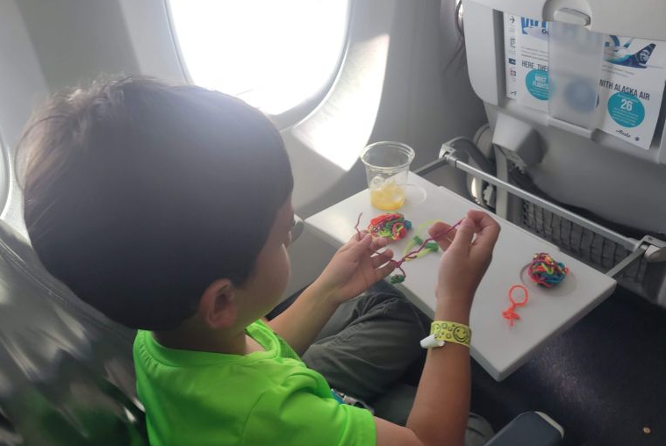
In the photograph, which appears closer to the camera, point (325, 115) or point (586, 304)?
point (586, 304)

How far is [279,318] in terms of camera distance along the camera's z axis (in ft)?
2.86

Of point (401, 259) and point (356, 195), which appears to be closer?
point (401, 259)

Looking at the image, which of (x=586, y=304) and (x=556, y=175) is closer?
(x=586, y=304)

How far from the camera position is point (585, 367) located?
1.39 metres

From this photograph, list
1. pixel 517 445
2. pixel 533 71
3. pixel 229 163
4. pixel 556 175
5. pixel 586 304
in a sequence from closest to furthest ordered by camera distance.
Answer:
pixel 229 163, pixel 517 445, pixel 586 304, pixel 533 71, pixel 556 175

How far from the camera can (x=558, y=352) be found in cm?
144

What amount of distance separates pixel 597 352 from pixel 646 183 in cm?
55

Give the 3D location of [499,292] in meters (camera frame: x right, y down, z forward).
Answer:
(0.27, 0.11, 0.87)

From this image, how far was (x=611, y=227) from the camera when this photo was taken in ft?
4.02

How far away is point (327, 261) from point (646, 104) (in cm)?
100

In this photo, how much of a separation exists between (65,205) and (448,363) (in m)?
0.49

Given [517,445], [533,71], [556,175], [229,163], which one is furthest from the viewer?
[556,175]

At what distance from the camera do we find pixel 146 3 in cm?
100

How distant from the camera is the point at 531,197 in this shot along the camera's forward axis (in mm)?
1196

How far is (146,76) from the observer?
508 mm

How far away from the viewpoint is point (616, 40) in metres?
0.86

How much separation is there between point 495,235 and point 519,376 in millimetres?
728

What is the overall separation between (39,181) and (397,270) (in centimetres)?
59

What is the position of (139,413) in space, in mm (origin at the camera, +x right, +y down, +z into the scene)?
(-227, 223, 634)

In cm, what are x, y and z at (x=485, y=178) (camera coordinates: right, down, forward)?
(36, -10, 127)

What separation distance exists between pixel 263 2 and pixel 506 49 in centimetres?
59

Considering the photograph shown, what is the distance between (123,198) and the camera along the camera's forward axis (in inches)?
17.4
